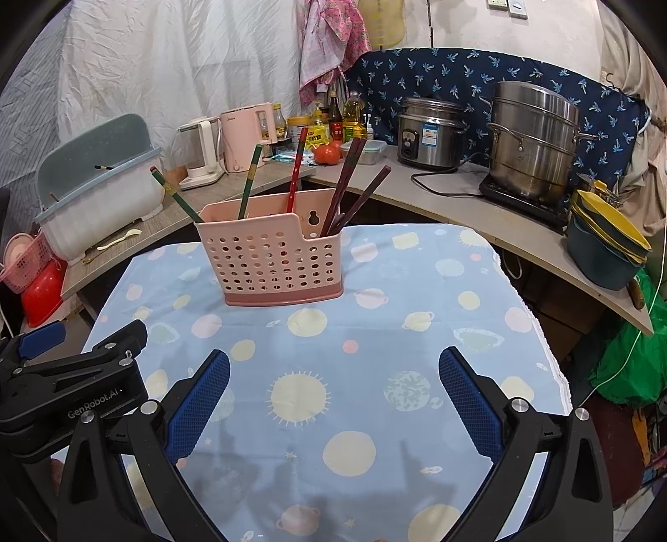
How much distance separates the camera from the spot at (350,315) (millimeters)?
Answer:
352
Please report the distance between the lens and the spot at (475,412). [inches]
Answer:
2.8
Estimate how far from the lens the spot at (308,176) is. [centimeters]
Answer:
77.5
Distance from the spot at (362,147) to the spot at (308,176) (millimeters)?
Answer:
532
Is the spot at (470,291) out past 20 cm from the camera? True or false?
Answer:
True
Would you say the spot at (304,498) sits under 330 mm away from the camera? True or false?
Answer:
True
